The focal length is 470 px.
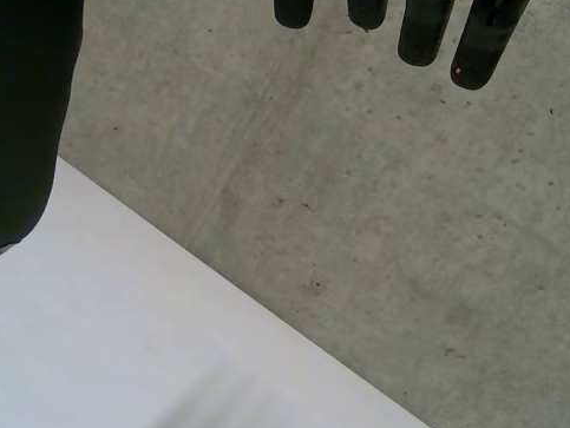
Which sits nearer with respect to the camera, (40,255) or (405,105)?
(40,255)

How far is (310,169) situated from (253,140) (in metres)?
0.10

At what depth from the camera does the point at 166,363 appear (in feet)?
1.54

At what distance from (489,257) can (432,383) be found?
19.5 centimetres

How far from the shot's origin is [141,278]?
0.59 meters

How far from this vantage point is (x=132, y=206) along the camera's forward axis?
772mm

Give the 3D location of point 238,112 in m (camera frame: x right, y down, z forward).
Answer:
(-0.071, -0.155, 0.704)

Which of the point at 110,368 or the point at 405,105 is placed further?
the point at 405,105

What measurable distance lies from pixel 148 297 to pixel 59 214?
0.18 meters

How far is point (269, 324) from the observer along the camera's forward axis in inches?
26.57

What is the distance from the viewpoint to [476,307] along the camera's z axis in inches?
25.05

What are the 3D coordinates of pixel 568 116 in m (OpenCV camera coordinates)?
(0.356, -0.123, 0.582)

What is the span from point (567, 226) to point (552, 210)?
0.03 metres

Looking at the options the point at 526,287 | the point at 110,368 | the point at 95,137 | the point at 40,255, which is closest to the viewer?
the point at 110,368

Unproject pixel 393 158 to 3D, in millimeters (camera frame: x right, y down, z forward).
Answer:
(150, -77, 647)

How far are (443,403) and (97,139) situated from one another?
2.222ft

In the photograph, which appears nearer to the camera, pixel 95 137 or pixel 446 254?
pixel 446 254

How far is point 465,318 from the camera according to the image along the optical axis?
0.64 meters

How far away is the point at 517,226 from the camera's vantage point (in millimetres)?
612

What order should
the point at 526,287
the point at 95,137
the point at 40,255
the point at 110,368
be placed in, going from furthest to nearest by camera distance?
the point at 95,137, the point at 526,287, the point at 40,255, the point at 110,368

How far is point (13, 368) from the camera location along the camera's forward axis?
0.36m

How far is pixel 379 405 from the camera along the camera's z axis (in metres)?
0.64

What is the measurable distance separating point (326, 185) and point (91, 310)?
1.169 ft
